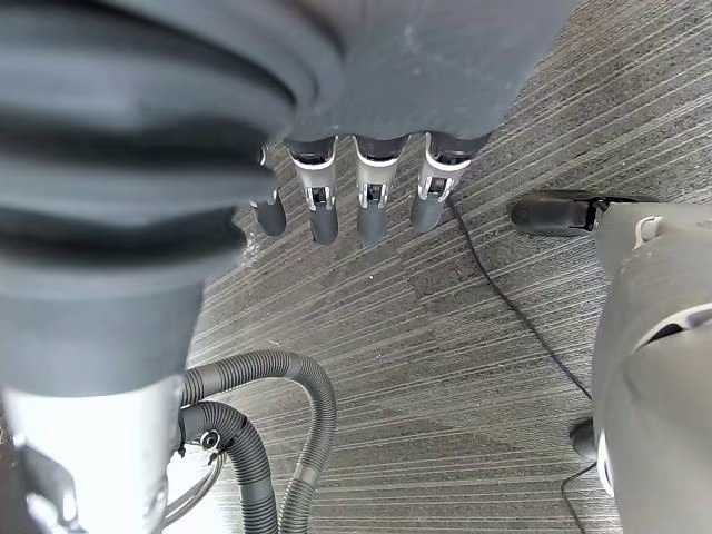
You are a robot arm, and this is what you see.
depth from camera for pixel (544,313) 59.0 centimetres
Need to know the nearer one: pixel (553,338) or pixel (634,462). pixel (634,462)
Depth to pixel (404,356), please. 74.1 centimetres
What's the distance from my viewpoint to pixel (129,397)? 6.7 centimetres
Who is nearer to the camera, pixel (629,30) or pixel (419,82)? pixel (419,82)
